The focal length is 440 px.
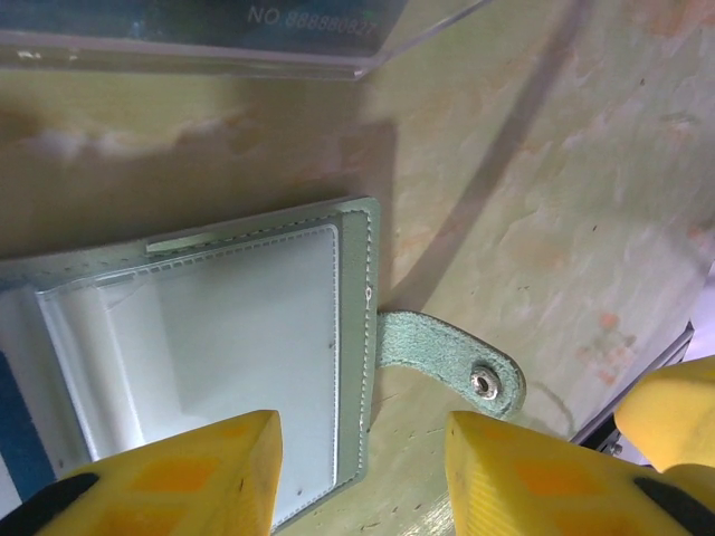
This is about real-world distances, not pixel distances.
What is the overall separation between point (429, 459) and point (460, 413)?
5.16 inches

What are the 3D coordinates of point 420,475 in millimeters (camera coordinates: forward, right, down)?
(204, 29, 97)

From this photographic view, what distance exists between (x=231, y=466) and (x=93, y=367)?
3.4cm

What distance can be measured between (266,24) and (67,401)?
7.8 centimetres

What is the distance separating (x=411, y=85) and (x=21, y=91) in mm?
86

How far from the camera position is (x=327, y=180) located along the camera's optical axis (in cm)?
11.1

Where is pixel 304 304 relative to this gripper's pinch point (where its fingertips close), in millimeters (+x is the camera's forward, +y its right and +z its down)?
(14, -14, -21)

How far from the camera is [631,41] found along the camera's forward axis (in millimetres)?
186

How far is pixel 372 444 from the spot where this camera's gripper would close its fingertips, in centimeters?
8.2

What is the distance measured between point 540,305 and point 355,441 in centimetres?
12.6

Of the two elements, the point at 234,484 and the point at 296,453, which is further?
the point at 296,453

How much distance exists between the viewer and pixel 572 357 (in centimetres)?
28.4

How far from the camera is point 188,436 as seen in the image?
0.078 metres

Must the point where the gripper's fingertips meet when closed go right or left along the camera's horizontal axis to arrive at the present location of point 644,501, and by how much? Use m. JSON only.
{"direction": "right", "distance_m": 0.037}

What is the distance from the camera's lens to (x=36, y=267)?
0.243 feet

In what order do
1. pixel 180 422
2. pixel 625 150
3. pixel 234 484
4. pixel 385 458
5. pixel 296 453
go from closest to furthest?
1. pixel 234 484
2. pixel 180 422
3. pixel 296 453
4. pixel 385 458
5. pixel 625 150

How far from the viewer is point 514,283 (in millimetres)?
195

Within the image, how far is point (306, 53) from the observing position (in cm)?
9.2

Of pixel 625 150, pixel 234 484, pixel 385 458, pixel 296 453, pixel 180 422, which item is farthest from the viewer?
pixel 625 150

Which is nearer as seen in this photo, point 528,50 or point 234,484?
point 234,484

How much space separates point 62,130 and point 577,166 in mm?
192

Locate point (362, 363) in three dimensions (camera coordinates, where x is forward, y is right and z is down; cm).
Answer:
(13.3, 0.2, 2.9)

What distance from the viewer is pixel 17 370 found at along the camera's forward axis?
7.1cm

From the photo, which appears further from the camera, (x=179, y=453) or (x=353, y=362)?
(x=353, y=362)

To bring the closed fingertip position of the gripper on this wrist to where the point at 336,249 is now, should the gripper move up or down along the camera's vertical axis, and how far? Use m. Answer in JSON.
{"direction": "up", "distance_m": 0.034}

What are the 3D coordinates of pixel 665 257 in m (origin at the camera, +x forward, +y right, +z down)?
(0.345, 0.244, -0.008)

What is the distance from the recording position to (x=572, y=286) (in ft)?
0.787
